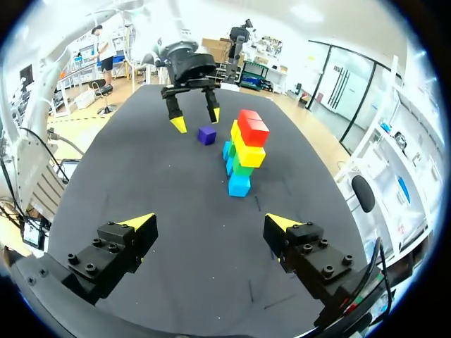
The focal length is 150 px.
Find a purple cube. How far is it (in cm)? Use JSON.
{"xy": [206, 134], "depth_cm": 32.3}
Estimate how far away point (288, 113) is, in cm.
283.2
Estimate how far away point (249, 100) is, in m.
0.624
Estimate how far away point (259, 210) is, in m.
0.243
